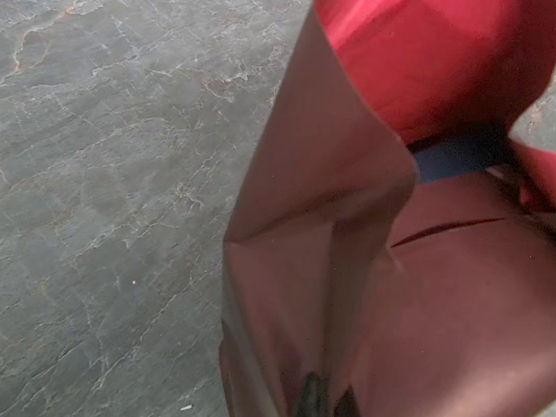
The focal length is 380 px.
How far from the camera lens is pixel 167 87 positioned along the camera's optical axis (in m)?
0.303

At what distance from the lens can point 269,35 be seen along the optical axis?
338 millimetres

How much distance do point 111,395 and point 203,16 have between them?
27.7 centimetres

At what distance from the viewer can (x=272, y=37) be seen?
0.336 meters

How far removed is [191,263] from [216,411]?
0.078 meters

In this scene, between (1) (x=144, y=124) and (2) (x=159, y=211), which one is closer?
(2) (x=159, y=211)

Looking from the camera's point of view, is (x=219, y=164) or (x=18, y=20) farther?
(x=18, y=20)

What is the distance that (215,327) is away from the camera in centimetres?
23.7

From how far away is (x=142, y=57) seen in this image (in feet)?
1.026

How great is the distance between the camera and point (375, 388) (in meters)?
0.105

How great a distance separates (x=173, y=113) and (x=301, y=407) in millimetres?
250

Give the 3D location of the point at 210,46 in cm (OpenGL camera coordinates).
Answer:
(-5.6, 13.0, -32.5)

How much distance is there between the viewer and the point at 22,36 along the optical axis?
309mm

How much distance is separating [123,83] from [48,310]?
15.6cm

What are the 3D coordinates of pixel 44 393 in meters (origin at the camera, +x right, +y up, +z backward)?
(-0.116, -0.086, -0.221)

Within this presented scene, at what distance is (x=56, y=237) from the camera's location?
0.252m

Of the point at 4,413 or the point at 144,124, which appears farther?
the point at 144,124
